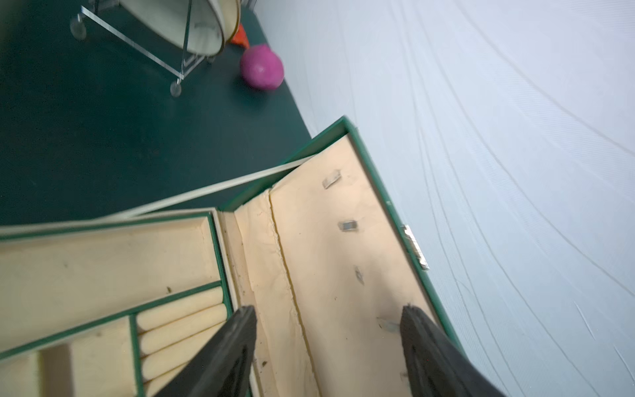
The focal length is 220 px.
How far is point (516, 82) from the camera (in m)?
0.30
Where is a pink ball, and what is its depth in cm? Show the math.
Pixel: (262, 67)
Edges: (240, 71), (282, 64)
Span in the image = sqrt((282 - 240)^2 + (71 - 64)^2) = 43 px
Actual span ≈ 8.3 cm
Depth = focal length * actual span / span in the image = 220 * 8.3 / 43 = 42.5 cm
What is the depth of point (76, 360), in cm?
14.4
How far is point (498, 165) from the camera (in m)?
0.32
